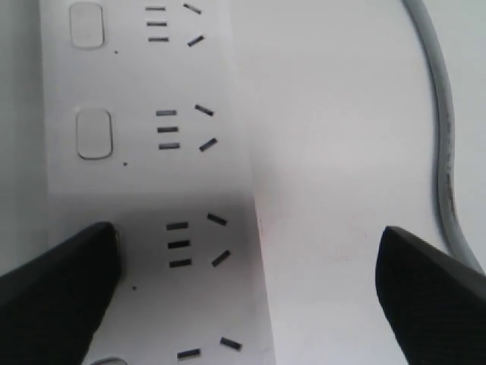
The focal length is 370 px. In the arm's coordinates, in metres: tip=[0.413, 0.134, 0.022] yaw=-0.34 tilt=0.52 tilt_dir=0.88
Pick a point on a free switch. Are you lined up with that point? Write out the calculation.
Free switch: pixel (93, 134)
Going straight down, the gripper lands at: (242, 268)
Gap right in the picture ≈ -0.050 m
Gap up in the picture ≈ 0.043 m
Picture right, in the arm's axes = (cos(yaw), sin(yaw)) = (cos(-0.34), sin(-0.34)) = (0.943, -0.333)
Picture up, in the arm's axes = (-sin(yaw), cos(yaw)) = (0.333, 0.943)
Move = gap right · picture right + gap up · picture up = -0.050 · (0.943, -0.333) + 0.043 · (0.333, 0.943) = (-0.033, 0.057) m
New position = tip + move = (0.413, 0.134) + (-0.033, 0.057) = (0.380, 0.191) m
Distance to move = √((-0.033)² + 0.057²) = 0.066 m
Lined up (within 0.02 m)? 0.066 ≥ 0.02, so no
